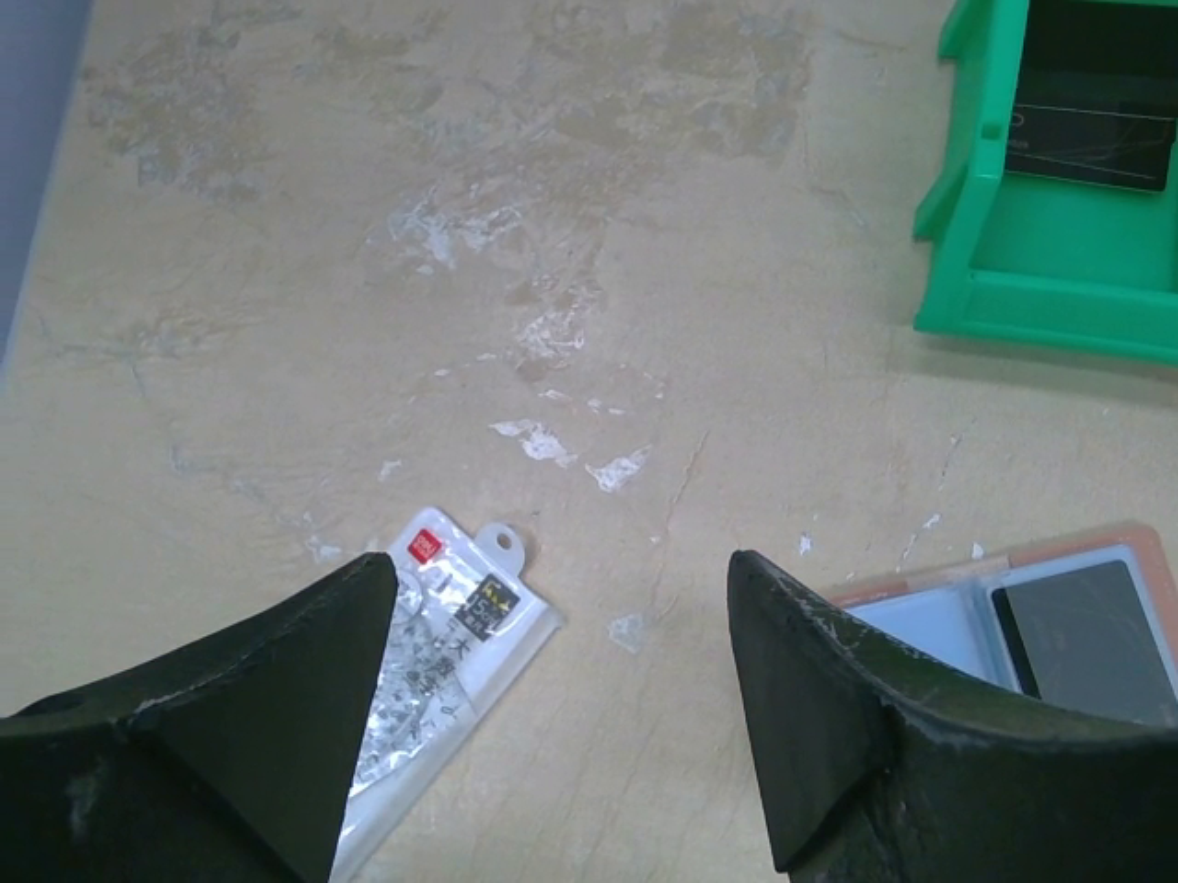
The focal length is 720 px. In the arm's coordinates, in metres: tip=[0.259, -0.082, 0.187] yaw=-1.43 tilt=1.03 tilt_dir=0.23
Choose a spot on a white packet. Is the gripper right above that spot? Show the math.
White packet: at (468, 626)
Going straight down, the gripper lands at: (626, 578)
Offset right in the image ≈ -0.069 m
Offset up in the image ≈ -0.021 m
Image right, in the arm's axes = (cos(yaw), sin(yaw)) = (cos(-1.43), sin(-1.43)) = (0.140, -0.990)
Image up, in the arm's axes = (-sin(yaw), cos(yaw)) = (0.990, 0.140)
Move = offset right × image right + offset up × image up = -0.069 × (0.140, -0.990) + (-0.021) × (0.990, 0.140) = (-0.030, 0.065) m
Target = tip + move = (0.259, -0.082) + (-0.030, 0.065) = (0.229, -0.017) m
Distance to move = √((-0.030)² + 0.065²) = 0.072 m
Lined up (within 0.02 m)? 0.072 ≥ 0.02, so no
